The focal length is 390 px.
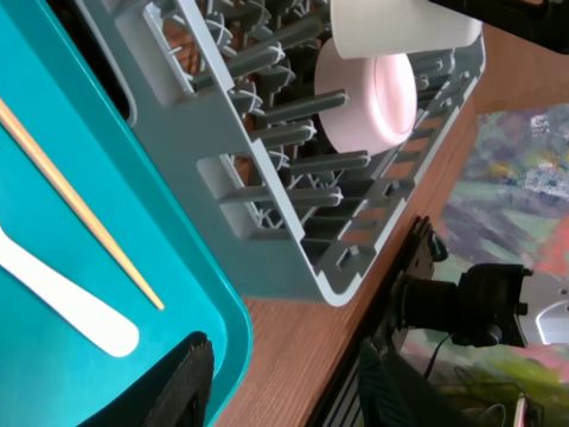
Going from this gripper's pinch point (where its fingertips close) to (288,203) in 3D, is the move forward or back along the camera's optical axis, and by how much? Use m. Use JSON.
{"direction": "forward", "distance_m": 0.133}

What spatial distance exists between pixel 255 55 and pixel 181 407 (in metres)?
0.217

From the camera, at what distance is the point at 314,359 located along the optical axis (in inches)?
16.18

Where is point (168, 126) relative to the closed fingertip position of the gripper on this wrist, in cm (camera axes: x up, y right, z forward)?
(8.5, -6.8, 13.2)

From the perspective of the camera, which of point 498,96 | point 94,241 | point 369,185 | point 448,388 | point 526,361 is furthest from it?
point 448,388

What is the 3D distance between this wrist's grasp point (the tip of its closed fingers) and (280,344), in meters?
0.291

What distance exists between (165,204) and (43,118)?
8.7 centimetres

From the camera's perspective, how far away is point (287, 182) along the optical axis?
36.5 cm

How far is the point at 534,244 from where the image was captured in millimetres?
1006

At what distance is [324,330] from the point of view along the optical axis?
425 millimetres

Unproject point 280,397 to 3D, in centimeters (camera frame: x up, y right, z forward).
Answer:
(-17.8, -0.4, 36.9)

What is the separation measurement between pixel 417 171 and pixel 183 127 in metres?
0.238

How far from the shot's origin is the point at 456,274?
1.217m

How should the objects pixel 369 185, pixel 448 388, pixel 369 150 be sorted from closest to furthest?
pixel 369 150, pixel 369 185, pixel 448 388

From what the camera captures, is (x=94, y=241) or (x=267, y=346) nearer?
(x=94, y=241)

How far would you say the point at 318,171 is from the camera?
0.353 metres

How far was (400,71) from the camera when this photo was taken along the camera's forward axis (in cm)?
34.8

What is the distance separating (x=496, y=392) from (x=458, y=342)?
49.93 inches

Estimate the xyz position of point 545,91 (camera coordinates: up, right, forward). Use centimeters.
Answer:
(24.7, 53.0, 77.1)

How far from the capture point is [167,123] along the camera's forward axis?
22.7 centimetres

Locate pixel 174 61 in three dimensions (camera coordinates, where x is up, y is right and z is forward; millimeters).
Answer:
(82, -59, 206)

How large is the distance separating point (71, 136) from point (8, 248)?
72 millimetres

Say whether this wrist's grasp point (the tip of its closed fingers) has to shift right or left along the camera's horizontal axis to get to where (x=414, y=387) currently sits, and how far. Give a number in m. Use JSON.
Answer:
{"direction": "right", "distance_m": 0.023}

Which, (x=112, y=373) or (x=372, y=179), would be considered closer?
(x=112, y=373)

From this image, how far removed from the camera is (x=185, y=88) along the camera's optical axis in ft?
0.696

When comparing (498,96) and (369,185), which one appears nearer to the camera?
(369,185)

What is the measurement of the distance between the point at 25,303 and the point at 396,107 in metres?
0.312
